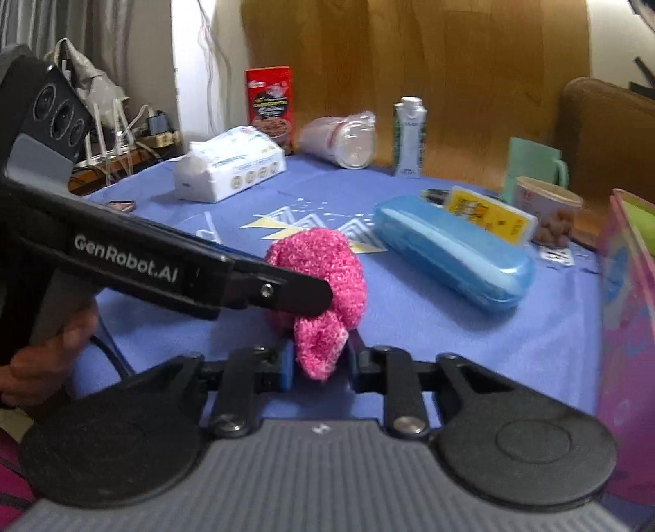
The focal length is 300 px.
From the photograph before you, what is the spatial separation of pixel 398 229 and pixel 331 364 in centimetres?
14.6

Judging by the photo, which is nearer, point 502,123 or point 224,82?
point 502,123

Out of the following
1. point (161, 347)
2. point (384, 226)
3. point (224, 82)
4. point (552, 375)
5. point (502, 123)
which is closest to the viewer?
point (552, 375)

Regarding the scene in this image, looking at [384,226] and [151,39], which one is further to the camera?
[151,39]

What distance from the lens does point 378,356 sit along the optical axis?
0.313 feet

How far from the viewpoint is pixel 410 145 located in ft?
1.423

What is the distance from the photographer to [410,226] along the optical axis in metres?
0.222

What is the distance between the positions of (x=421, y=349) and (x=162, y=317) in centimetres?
16.5

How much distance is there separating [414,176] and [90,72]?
903 millimetres

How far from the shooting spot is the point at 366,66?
50.1 centimetres

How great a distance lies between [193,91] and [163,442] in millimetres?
888

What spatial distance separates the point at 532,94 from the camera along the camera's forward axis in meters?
0.343

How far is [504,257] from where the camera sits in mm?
172

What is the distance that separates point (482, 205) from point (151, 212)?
14.76 inches

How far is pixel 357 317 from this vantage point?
0.125 metres

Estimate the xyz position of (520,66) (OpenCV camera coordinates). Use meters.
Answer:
(0.325, -0.312, 0.331)

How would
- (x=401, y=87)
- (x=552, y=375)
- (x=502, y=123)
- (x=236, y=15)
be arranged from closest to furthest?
(x=552, y=375), (x=502, y=123), (x=401, y=87), (x=236, y=15)

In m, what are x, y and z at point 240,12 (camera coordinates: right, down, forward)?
(-0.195, -0.641, 0.571)

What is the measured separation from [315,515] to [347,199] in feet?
1.122

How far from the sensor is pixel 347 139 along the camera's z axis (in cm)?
46.0

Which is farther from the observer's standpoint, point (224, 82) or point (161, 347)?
point (224, 82)

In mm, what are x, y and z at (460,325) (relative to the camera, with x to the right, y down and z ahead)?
(87, 38, 168)

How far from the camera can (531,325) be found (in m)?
0.160
